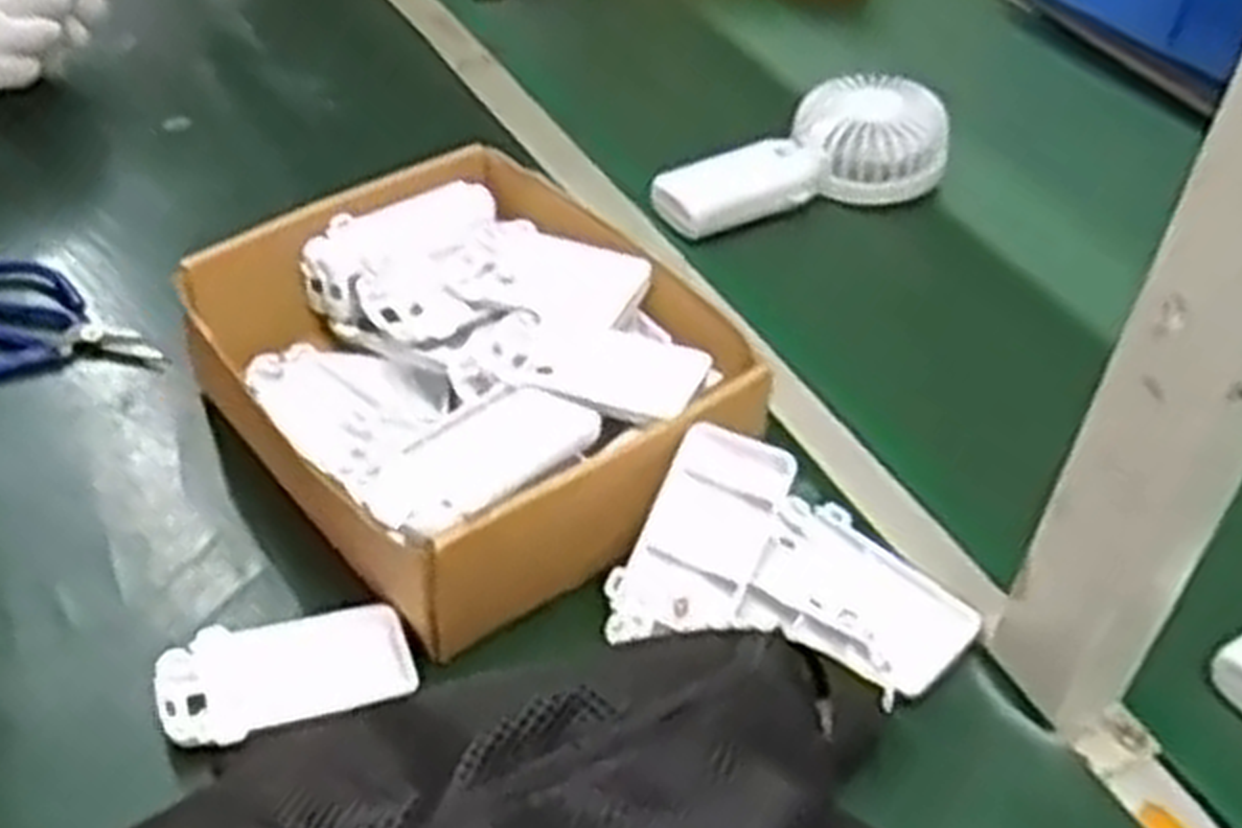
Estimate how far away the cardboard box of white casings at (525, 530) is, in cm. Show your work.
Endpoints: (299, 207), (613, 565)
True span ≈ 21.2 cm
Apparent span = √((613 - 299)² + (565 - 207)²) = 476 px
Focal length ≈ 1420 px
Distance = focal length · true span / apparent span = 1420 · 21.2 / 476 = 63.2 cm
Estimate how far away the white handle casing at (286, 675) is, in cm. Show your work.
Endpoints: (155, 704), (404, 632)
True span ≈ 10.1 cm
Apparent span = √((404 - 155)² + (704 - 632)²) = 259 px
Distance = focal length · true span / apparent span = 1420 · 10.1 / 259 = 55.4 cm
